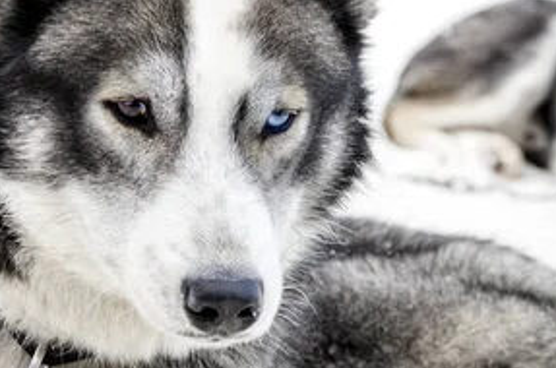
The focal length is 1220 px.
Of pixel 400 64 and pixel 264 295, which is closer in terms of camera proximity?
pixel 264 295

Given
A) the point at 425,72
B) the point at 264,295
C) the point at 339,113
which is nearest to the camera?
the point at 264,295

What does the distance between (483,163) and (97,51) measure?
4356mm

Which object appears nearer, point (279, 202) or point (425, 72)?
point (279, 202)

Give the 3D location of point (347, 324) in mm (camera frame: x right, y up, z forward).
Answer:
(149, -299, 2610)

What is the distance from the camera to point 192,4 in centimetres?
200

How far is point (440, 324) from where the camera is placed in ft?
8.61

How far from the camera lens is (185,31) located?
1967 millimetres

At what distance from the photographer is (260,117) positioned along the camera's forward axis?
2.01 metres

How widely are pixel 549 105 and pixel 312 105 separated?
474 cm

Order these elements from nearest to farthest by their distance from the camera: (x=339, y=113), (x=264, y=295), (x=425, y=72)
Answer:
(x=264, y=295) → (x=339, y=113) → (x=425, y=72)

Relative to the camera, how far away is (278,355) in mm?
2416

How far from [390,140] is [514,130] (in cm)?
70

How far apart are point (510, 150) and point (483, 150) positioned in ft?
0.64

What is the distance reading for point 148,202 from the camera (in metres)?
1.92

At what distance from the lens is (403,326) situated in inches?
103

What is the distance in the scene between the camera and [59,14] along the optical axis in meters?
2.06

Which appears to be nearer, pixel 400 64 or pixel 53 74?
pixel 53 74

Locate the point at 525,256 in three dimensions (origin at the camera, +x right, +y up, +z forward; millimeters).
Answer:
(634, -186, 3096)

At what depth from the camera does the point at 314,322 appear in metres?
2.59

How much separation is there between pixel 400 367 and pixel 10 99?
3.27 feet

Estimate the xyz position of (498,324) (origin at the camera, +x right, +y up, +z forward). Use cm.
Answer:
(48, -30, 263)

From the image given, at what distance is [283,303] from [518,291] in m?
0.67
